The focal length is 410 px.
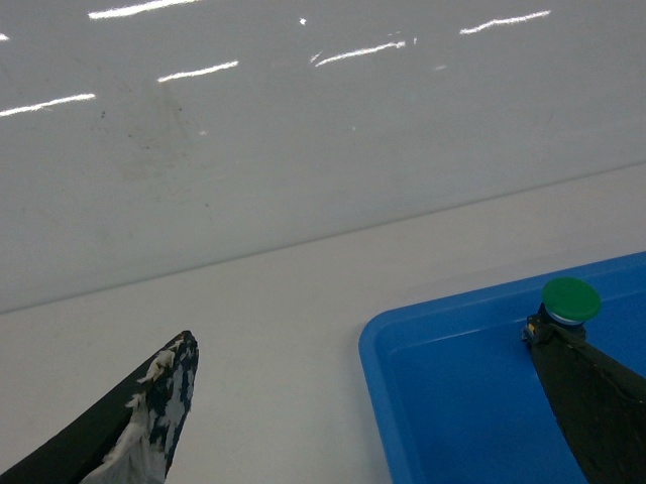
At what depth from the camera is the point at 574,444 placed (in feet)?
0.296

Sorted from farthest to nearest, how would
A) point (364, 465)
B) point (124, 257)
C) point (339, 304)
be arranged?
point (124, 257) > point (339, 304) > point (364, 465)

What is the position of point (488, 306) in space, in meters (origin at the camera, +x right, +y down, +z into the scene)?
(0.135, 0.046, 0.357)

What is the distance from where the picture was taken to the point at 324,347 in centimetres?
38.3

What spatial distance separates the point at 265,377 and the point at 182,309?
0.140 meters

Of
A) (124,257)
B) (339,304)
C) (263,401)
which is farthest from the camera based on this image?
(124,257)

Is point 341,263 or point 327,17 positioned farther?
point 341,263

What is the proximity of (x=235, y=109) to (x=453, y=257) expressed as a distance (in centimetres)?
27.9

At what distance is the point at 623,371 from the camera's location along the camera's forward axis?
0.260 ft

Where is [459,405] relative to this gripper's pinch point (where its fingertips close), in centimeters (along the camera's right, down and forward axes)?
(9.2, 9.8, 22.4)

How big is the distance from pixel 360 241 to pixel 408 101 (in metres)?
0.165

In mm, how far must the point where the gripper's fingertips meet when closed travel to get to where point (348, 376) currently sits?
270

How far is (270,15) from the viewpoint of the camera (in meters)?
0.382

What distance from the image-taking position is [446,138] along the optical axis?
47.6cm

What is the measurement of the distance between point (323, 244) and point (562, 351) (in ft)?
1.319

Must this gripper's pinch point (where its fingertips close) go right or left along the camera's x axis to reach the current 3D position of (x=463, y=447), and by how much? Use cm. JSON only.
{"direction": "right", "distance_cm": 8.9}

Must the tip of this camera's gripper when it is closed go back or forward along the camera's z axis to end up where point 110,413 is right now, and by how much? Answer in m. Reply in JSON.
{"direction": "back", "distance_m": 0.030}

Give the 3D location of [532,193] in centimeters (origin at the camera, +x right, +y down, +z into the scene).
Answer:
(24.6, -7.5, 50.3)

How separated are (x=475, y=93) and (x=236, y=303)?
0.353m

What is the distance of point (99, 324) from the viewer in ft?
1.467

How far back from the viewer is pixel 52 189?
429mm

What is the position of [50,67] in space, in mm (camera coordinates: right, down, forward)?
(-259, -173, 373)

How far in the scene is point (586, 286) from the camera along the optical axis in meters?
0.295

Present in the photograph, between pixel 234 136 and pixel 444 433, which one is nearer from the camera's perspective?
pixel 444 433

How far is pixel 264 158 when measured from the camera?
1.484 feet

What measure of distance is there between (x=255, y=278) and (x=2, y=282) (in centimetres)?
29.8

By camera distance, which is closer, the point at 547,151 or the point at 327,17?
the point at 327,17
